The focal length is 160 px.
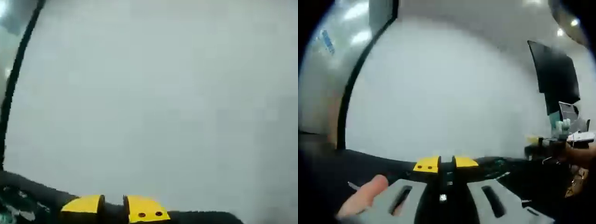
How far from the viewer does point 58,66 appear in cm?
77.6

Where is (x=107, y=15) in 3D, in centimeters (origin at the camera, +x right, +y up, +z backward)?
(-21.5, 57.0, -81.4)

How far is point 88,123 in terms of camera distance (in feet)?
2.171

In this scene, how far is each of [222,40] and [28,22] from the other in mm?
1389

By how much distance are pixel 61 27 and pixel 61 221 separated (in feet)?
3.728

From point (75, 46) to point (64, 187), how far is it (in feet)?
2.435

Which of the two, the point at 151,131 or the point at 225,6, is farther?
the point at 225,6

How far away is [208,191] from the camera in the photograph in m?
0.527

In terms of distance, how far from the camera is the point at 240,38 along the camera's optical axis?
654mm

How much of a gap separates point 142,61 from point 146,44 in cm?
9.2

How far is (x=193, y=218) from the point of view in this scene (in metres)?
0.402

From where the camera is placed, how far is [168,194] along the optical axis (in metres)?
0.545

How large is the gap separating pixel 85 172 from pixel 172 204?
376mm

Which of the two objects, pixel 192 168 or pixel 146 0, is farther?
pixel 146 0

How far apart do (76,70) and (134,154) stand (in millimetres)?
506

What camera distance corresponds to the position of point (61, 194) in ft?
1.677

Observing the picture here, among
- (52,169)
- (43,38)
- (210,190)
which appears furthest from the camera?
(43,38)

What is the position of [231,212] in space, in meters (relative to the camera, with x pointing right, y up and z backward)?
(0.341, -0.369, -0.483)

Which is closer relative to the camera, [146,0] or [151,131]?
[151,131]

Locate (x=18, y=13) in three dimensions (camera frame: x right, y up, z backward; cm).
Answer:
(-95.8, 81.2, -78.4)

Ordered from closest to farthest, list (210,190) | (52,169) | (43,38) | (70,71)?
(210,190)
(52,169)
(70,71)
(43,38)

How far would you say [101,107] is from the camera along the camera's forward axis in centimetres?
67.3

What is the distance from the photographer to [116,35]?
763mm
